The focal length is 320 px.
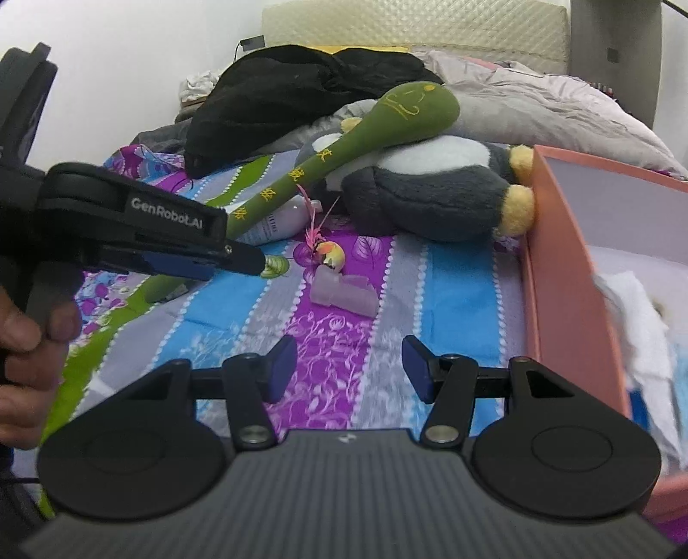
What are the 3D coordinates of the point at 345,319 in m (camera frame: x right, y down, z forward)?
(-0.003, 0.048, 0.283)

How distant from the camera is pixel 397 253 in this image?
0.345 meters

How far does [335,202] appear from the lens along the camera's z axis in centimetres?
37.3

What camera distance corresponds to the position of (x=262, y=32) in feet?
5.044

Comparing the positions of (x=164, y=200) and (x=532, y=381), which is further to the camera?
(x=164, y=200)

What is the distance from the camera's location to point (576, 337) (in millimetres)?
138

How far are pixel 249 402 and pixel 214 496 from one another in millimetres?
30

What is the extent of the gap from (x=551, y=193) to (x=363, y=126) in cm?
21.7

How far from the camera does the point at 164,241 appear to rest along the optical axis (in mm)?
118

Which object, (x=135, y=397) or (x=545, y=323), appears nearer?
(x=135, y=397)

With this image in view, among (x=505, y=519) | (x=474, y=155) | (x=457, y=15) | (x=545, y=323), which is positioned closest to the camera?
(x=505, y=519)

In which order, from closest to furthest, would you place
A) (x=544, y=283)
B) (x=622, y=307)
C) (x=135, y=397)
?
1. (x=135, y=397)
2. (x=622, y=307)
3. (x=544, y=283)

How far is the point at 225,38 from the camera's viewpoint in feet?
5.096

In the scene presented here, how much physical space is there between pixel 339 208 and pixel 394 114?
0.130 meters

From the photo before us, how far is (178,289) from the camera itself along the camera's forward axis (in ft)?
1.084

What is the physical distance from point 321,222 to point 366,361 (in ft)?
0.631

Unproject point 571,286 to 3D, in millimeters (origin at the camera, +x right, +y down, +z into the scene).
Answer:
(134, 13, 160)

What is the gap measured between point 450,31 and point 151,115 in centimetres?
170.8

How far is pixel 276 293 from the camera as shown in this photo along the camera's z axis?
0.317 metres

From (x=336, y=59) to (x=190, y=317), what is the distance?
59.7cm

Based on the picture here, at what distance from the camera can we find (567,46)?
118.3 cm

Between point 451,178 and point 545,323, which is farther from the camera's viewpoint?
point 451,178

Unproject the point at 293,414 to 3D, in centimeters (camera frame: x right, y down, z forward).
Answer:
(-4.1, 10.9, 21.4)
